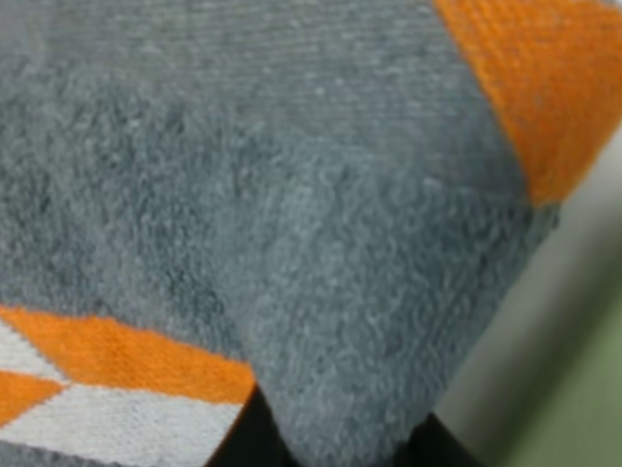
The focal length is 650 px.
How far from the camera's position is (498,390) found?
177 millimetres

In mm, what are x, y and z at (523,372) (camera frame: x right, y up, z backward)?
(56, -37, -176)

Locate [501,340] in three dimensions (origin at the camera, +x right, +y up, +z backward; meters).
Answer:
(0.050, -0.028, -0.171)

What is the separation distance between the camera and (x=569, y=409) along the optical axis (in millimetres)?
181

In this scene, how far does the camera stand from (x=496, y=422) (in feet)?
0.589

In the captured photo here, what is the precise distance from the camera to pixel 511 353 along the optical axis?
0.173 m

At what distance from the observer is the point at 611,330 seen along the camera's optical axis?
173mm

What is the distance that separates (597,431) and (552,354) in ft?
0.099

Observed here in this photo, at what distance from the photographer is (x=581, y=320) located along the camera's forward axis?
0.172 m

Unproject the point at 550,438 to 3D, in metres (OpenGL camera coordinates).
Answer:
(0.066, -0.057, -0.183)

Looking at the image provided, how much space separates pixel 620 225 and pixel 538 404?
0.053 m

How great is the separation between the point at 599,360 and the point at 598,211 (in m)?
0.042

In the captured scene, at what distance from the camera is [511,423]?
0.180 metres

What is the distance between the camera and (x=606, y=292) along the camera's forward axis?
0.170 meters

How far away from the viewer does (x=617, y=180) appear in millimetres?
158

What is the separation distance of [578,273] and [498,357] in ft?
0.096
